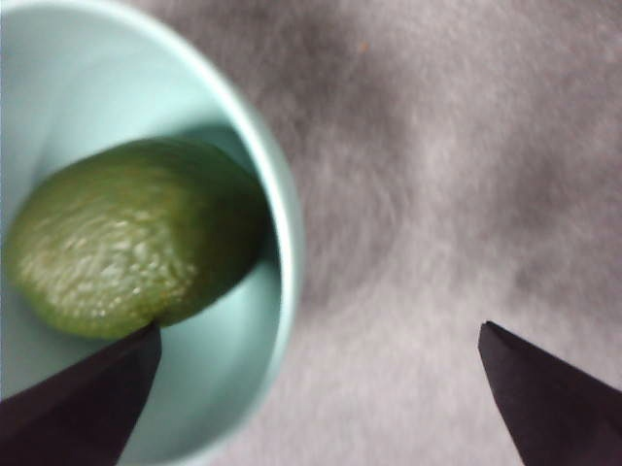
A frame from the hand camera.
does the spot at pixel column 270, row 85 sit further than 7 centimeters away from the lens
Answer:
yep
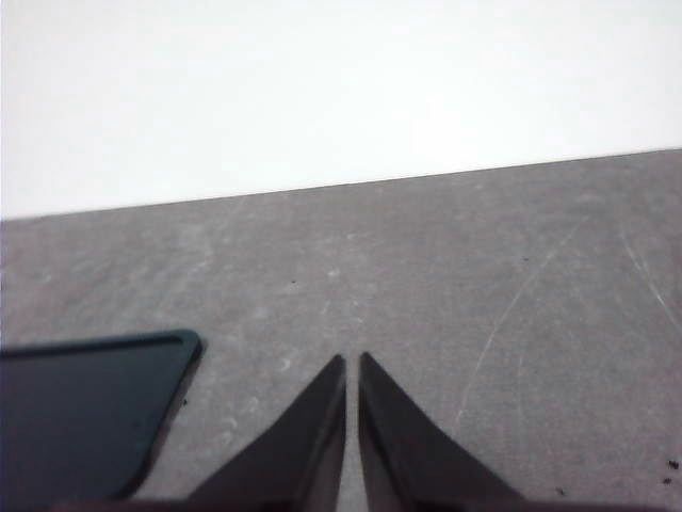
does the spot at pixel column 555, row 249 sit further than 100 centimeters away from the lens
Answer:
nope
